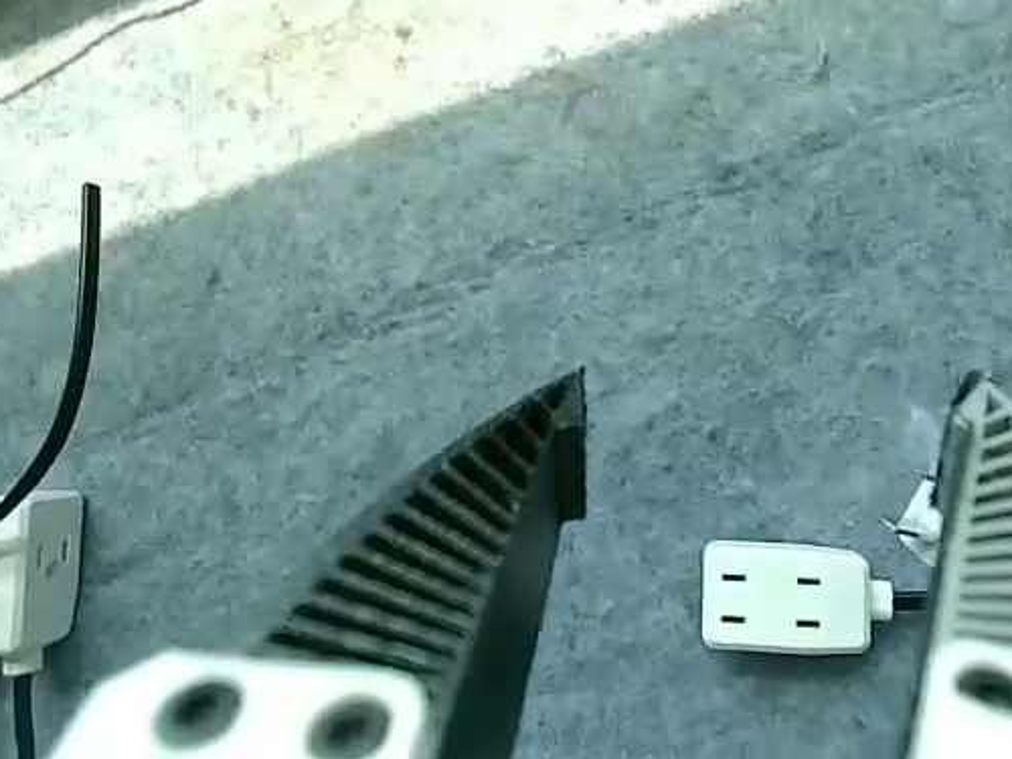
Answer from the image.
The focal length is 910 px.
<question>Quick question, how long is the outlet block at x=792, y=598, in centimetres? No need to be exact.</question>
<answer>Maybe 6 cm.</answer>
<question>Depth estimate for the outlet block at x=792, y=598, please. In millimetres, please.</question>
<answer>Looks like 264 mm.</answer>
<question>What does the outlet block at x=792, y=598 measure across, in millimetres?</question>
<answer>Around 30 mm across.</answer>
